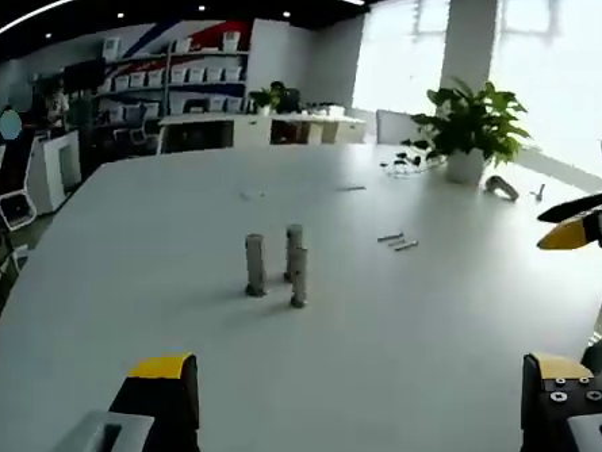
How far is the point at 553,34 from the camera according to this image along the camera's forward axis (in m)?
1.342

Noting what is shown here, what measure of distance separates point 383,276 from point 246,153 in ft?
1.742

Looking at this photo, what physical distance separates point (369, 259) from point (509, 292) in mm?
189

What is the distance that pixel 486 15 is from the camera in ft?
6.181

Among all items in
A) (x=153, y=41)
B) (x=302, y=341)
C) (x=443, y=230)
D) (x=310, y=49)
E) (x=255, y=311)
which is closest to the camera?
(x=302, y=341)

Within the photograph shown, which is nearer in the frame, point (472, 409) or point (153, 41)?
point (472, 409)

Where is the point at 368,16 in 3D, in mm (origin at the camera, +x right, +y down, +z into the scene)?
(961, -3594, 3862)

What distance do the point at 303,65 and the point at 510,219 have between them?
546.5 cm

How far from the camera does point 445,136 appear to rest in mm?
768

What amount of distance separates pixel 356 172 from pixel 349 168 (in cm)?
3.3

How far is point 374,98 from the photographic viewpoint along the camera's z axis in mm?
4021

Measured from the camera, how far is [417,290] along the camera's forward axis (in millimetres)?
289

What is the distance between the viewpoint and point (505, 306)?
26.2cm

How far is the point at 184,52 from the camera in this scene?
3780mm

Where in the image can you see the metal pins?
[298, 279]

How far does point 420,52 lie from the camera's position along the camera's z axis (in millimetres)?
3046

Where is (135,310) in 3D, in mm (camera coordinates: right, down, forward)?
(-159, 76, 231)

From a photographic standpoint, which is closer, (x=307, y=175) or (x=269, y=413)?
(x=269, y=413)
